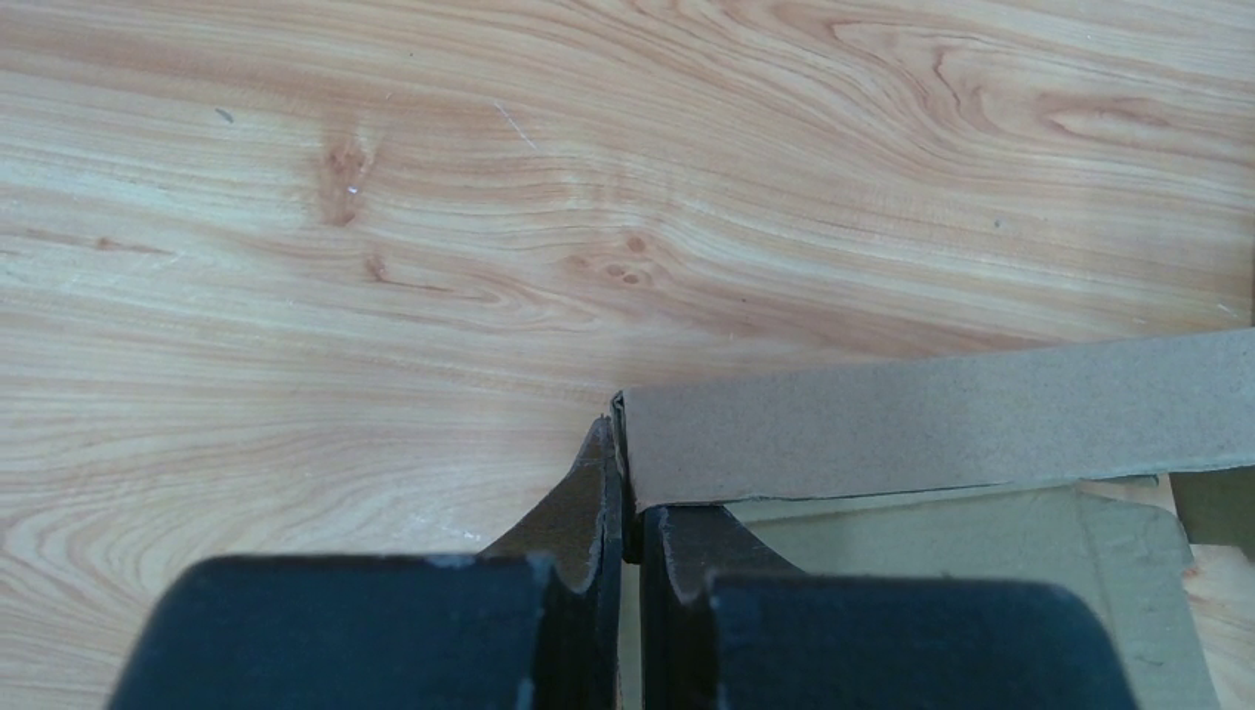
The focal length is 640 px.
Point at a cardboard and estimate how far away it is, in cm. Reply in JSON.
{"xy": [1131, 407], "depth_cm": 10.0}
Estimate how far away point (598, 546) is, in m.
0.079
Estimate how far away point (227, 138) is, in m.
0.193
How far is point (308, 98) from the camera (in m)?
0.198
